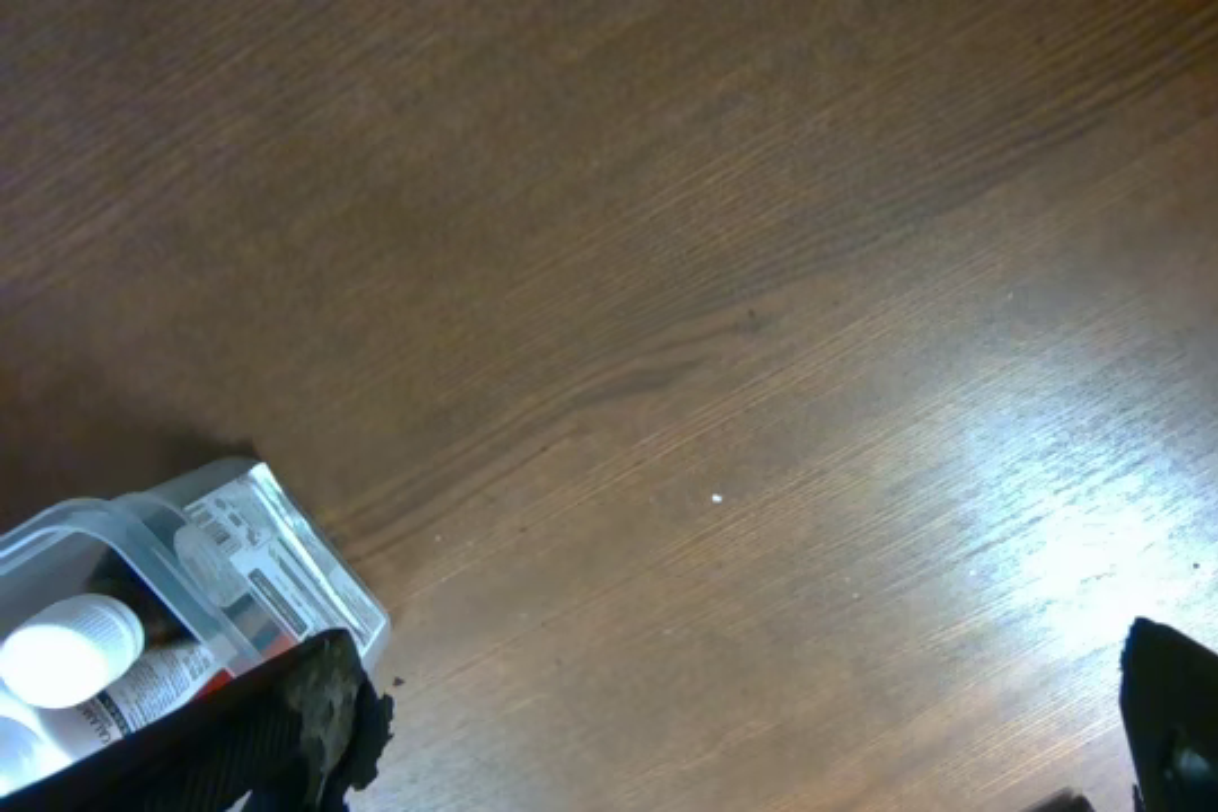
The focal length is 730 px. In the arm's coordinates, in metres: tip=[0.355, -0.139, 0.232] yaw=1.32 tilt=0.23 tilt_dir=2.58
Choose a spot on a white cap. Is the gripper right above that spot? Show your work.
White cap: pixel (77, 643)
Spot straight below the gripper: (680, 368)
Error right in the image: about -0.186 m
Error up in the image: about -0.065 m
Image right, in the arm's axes = (cos(yaw), sin(yaw)) = (cos(1.32), sin(1.32)) = (0.248, 0.969)
Image up, in the arm's axes = (-sin(yaw), cos(yaw)) = (-0.969, 0.248)
Move = error right * image right + error up * image up = -0.186 * (0.248, 0.969) + (-0.065) * (-0.969, 0.248) = (0.017, -0.196) m
Goal = tip + move = (0.355, -0.139) + (0.017, -0.196) = (0.372, -0.335) m
Length of the move = sqrt(0.017^2 + (-0.196)^2) = 0.197 m
Lined up (within 0.02 m)? 0.197 >= 0.02, so no
